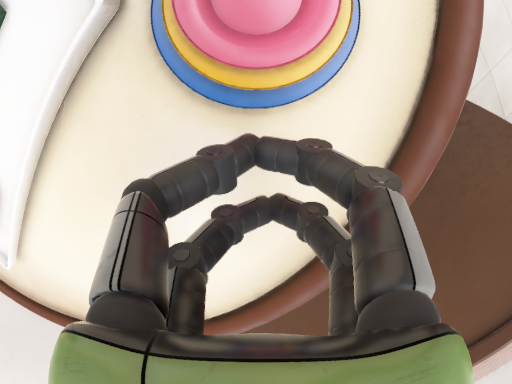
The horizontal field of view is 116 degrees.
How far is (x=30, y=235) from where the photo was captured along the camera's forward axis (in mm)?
252

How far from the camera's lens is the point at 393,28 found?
0.127 m

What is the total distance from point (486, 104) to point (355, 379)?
4.528 feet

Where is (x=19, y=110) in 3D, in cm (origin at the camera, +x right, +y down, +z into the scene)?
(-21.7, -7.5, 15.1)

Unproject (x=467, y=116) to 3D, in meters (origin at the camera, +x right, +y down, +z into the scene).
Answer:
(0.677, -0.242, 0.587)

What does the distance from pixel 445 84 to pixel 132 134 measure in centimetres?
23.2

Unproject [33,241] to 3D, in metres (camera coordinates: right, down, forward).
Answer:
(-0.317, 0.071, 0.258)

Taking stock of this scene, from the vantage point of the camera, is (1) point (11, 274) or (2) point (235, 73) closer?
(2) point (235, 73)

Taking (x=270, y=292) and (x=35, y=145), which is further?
(x=270, y=292)

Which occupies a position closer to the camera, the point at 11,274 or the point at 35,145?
the point at 35,145

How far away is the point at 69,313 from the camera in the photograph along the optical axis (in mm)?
382

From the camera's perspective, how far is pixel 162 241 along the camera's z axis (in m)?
0.066

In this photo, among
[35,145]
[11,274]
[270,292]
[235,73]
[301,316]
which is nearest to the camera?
[235,73]

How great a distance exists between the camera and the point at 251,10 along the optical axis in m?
0.116

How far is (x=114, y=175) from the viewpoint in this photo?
196 mm

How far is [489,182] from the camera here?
0.441m

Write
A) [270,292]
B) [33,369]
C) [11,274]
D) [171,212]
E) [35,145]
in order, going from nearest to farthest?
[171,212], [35,145], [270,292], [11,274], [33,369]

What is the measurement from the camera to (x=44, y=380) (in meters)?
0.792

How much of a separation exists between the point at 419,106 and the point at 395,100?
0.021 metres

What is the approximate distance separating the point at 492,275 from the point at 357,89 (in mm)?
513

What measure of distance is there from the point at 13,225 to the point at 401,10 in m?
0.431

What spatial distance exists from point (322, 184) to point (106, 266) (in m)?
0.077

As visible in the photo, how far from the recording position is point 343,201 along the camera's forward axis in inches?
3.40
